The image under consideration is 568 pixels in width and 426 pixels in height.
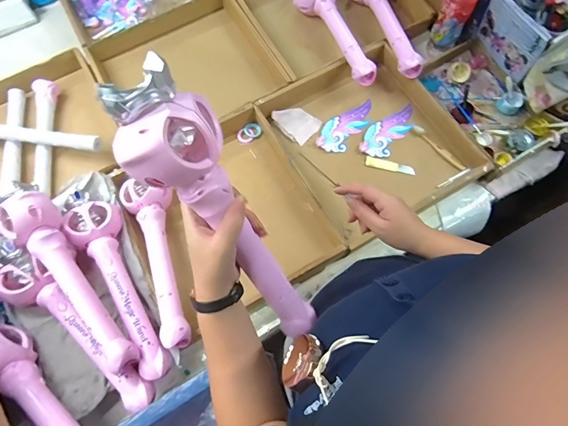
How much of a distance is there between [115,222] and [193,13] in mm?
565

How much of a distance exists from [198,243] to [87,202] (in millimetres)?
390

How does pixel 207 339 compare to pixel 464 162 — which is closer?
pixel 207 339

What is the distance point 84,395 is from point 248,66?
2.517 ft

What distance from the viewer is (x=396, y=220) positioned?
0.455 meters

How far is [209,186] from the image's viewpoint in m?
0.333

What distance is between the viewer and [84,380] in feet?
1.934

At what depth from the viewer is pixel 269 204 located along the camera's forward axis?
2.389 feet

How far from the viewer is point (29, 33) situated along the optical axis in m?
0.895

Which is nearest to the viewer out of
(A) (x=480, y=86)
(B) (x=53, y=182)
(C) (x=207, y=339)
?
(C) (x=207, y=339)

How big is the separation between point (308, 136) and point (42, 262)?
1.845 ft

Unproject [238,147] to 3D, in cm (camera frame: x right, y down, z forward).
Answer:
(-10.4, -14.8, 78.8)

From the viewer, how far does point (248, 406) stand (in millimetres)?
378

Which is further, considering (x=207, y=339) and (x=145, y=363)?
(x=145, y=363)

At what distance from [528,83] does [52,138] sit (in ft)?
3.358

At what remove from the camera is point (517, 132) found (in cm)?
77.8

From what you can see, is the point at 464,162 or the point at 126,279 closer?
the point at 126,279

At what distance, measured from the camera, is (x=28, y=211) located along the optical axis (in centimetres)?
55.8

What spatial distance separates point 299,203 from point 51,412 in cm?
53.5

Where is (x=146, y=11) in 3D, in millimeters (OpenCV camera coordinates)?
(-355, -519, 893)

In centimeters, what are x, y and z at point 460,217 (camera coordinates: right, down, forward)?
(35.5, 0.9, 70.8)

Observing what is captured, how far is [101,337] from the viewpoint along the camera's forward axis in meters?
0.537

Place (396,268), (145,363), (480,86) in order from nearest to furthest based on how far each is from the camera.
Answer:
(396,268)
(145,363)
(480,86)
